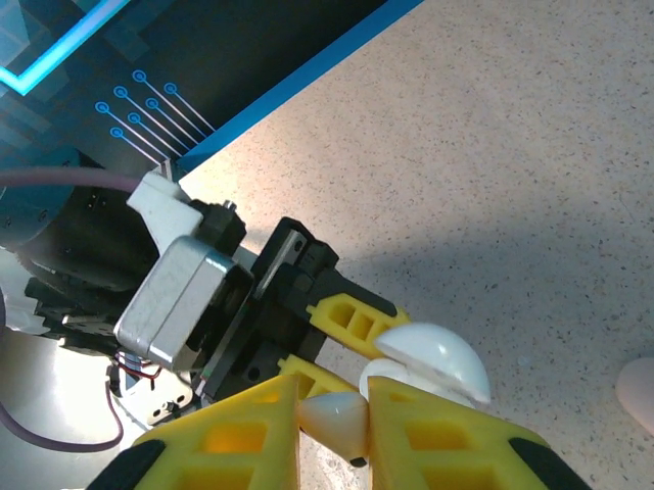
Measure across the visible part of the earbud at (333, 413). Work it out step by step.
True span: about 1.3 cm
Edges: (333, 392), (333, 451)
Apparent span = 451 - 392 = 59 px
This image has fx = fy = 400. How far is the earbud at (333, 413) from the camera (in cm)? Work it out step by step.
Depth = focal length * true span / apparent span = 400 * 1.3 / 59 = 8.8 cm
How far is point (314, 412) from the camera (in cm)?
8.6
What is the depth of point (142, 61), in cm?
53.8
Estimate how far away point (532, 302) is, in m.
0.32
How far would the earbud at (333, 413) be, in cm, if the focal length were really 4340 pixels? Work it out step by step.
Depth = focal length * true span / apparent span = 4340 * 1.3 / 59 = 95.6 cm
